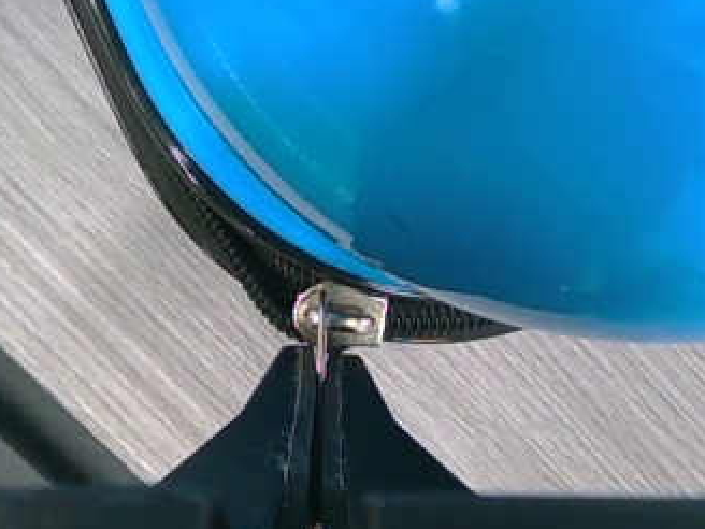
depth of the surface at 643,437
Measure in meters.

Roughly 0.298 m.

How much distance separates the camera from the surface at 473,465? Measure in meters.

The camera is 0.291 m from the surface at 473,465.

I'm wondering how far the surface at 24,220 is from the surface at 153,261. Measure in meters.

Around 0.042 m.

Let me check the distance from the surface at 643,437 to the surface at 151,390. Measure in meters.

It's about 0.171 m.

